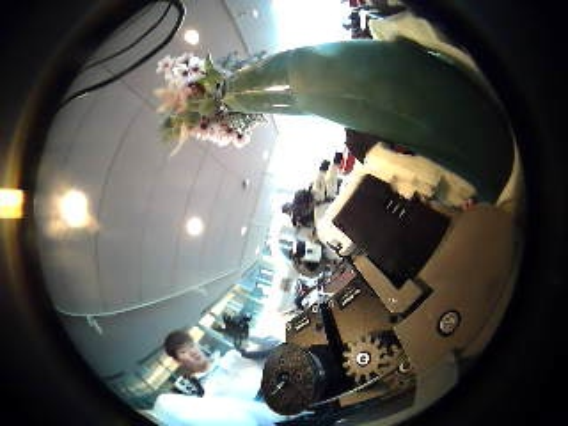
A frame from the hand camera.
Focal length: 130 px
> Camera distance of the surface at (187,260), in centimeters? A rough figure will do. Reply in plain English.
Relative to the camera, the surface at (187,260) sits at a depth of 165cm.
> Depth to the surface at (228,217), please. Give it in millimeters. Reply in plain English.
From where the picture was taken, the surface at (228,217) is about 2508mm away.
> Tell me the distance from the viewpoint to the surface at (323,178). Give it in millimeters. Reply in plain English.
The surface at (323,178) has a depth from the camera of 228mm.
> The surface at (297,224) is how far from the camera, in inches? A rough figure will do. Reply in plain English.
In this image, the depth of the surface at (297,224) is roughly 10in.
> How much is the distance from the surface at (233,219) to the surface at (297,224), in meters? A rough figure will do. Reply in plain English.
The Euclidean distance from the surface at (233,219) to the surface at (297,224) measures 2.64m.
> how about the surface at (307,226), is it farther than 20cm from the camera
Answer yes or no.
yes
